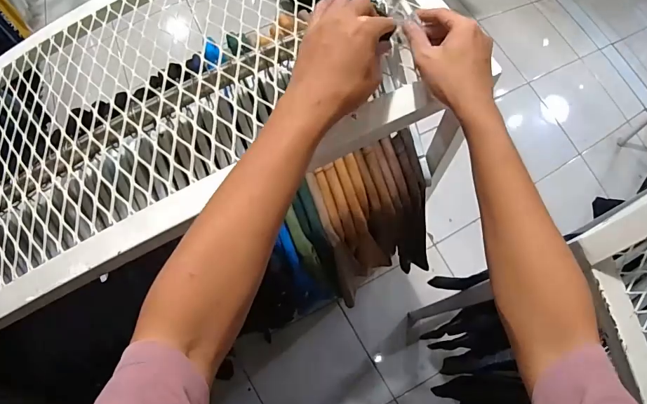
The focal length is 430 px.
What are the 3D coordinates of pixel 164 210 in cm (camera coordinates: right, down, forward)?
(-16.2, 1.0, 41.8)

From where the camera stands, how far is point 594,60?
1.819 meters

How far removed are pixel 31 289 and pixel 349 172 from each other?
0.482 meters

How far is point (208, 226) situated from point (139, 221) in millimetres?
144

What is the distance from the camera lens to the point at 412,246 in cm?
80.8

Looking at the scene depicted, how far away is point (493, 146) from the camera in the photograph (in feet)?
1.176

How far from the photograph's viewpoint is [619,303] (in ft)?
1.215

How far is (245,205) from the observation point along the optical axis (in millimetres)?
322

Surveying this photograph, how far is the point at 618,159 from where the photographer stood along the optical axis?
1606 millimetres

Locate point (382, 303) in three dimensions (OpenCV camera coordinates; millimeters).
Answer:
(195, 346, 1433)

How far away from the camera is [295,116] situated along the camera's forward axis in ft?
1.137

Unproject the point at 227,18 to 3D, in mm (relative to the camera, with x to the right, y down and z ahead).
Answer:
(-126, -230, 506)

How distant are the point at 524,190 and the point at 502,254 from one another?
0.059 metres

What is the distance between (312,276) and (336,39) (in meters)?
0.471

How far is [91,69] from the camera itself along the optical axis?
49.2cm

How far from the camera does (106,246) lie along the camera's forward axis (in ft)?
1.349
